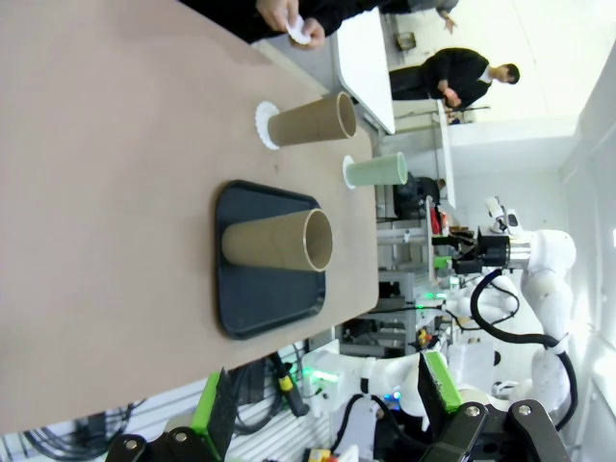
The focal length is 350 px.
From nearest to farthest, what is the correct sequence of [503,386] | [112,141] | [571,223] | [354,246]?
[112,141], [354,246], [503,386], [571,223]

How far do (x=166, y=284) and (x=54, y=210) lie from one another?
183mm

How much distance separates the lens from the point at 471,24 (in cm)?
378.7

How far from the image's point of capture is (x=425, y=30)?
13.606 ft

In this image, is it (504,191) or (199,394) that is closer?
(199,394)

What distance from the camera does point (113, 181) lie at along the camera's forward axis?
0.368 meters

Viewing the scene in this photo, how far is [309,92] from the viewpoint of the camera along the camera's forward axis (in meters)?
0.780

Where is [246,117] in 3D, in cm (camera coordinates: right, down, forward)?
(-10.6, -20.8, 58.6)

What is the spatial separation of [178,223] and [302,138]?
30.0cm

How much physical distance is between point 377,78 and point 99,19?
3.689 ft

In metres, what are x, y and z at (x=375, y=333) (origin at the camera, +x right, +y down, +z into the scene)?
(0.606, 0.860, 2.976)

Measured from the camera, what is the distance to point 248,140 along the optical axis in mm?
592

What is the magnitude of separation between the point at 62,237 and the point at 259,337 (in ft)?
1.283

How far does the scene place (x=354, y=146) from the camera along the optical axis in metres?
1.008

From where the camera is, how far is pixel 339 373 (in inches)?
41.37

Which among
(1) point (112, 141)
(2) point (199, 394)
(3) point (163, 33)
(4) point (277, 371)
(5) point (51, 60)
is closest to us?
(5) point (51, 60)

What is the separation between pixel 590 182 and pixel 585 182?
0.162 metres

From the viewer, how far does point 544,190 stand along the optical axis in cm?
391.3

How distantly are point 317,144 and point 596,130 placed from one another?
3.039 metres

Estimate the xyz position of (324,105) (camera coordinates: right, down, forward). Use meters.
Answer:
(0.031, -0.229, 0.583)

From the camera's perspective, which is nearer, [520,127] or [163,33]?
[163,33]

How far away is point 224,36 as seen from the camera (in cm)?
52.8

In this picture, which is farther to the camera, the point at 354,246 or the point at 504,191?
the point at 504,191
